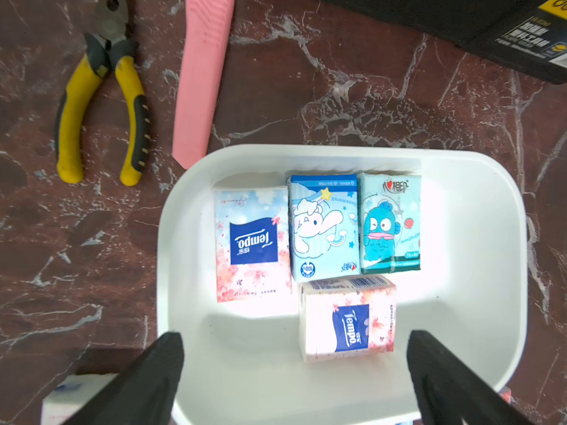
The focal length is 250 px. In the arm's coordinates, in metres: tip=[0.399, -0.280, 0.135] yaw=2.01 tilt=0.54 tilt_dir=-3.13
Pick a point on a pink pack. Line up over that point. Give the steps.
Pink pack: pixel (253, 243)
Where the gripper would land: (265, 277)
Gap right in the image ≈ -0.009 m
Gap up in the image ≈ 0.023 m
Image right, in the arm's axes = (cos(yaw), sin(yaw)) = (cos(2.01), sin(2.01)) = (-0.425, 0.905)
Image up, in the arm's axes = (-sin(yaw), cos(yaw)) = (-0.905, -0.425)
Move = gap right * image right + gap up * image up = -0.009 * (-0.425, 0.905) + 0.023 * (-0.905, -0.425) = (-0.017, -0.018) m
Goal = tip + move = (0.399, -0.280) + (-0.017, -0.018) = (0.382, -0.298) m
Length of the move = sqrt((-0.017)^2 + (-0.018)^2) = 0.025 m
Already lined up (within 0.02 m)? 0.025 >= 0.02, so no
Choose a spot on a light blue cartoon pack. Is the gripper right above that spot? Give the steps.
Light blue cartoon pack: pixel (323, 228)
Where the gripper would land: (265, 277)
Gap right in the image ≈ 0.042 m
Gap up in the image ≈ 0.031 m
Image right, in the arm's axes = (cos(yaw), sin(yaw)) = (cos(2.01), sin(2.01)) = (-0.425, 0.905)
Image up, in the arm's axes = (-sin(yaw), cos(yaw)) = (-0.905, -0.425)
Move = gap right * image right + gap up * image up = 0.042 * (-0.425, 0.905) + 0.031 * (-0.905, -0.425) = (-0.046, 0.025) m
Goal = tip + move = (0.399, -0.280) + (-0.046, 0.025) = (0.353, -0.255) m
Length of the move = sqrt((-0.046)^2 + 0.025^2) = 0.052 m
Lined up (within 0.02 m)? 0.052 >= 0.02, so no
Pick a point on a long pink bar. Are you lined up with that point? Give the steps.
Long pink bar: pixel (203, 72)
Where the gripper would land: (265, 277)
Gap right in the image ≈ -0.044 m
Gap up in the image ≈ 0.141 m
Image right, in the arm's axes = (cos(yaw), sin(yaw)) = (cos(2.01), sin(2.01)) = (-0.425, 0.905)
Image up, in the arm's axes = (-sin(yaw), cos(yaw)) = (-0.905, -0.425)
Move = gap right * image right + gap up * image up = -0.044 * (-0.425, 0.905) + 0.141 * (-0.905, -0.425) = (-0.109, -0.100) m
Goal = tip + move = (0.399, -0.280) + (-0.109, -0.100) = (0.290, -0.380) m
Length of the move = sqrt((-0.109)^2 + (-0.100)^2) = 0.148 m
Lined up (within 0.02 m)? 0.148 >= 0.02, so no
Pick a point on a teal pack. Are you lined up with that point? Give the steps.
Teal pack: pixel (391, 223)
Where the gripper would land: (265, 277)
Gap right in the image ≈ 0.098 m
Gap up in the image ≈ 0.034 m
Image right, in the arm's axes = (cos(yaw), sin(yaw)) = (cos(2.01), sin(2.01)) = (-0.425, 0.905)
Image up, in the arm's axes = (-sin(yaw), cos(yaw)) = (-0.905, -0.425)
Move = gap right * image right + gap up * image up = 0.098 * (-0.425, 0.905) + 0.034 * (-0.905, -0.425) = (-0.072, 0.074) m
Goal = tip + move = (0.399, -0.280) + (-0.072, 0.074) = (0.327, -0.206) m
Length of the move = sqrt((-0.072)^2 + 0.074^2) = 0.103 m
Lined up (within 0.02 m)? 0.103 >= 0.02, so no
